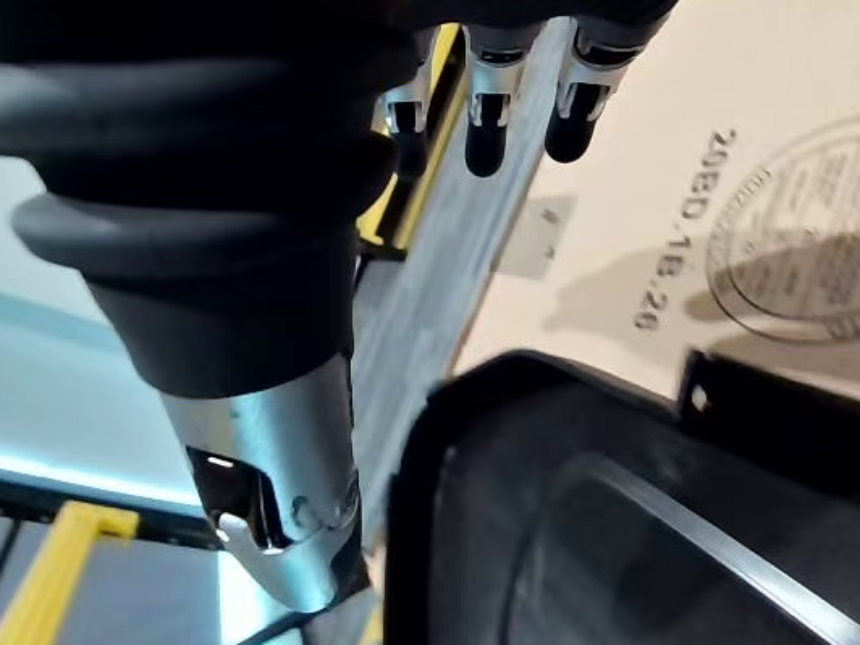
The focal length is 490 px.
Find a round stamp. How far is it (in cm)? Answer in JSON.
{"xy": [812, 220], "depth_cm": 12.9}
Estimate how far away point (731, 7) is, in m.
0.169
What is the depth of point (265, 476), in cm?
7.1
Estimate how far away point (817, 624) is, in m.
0.103
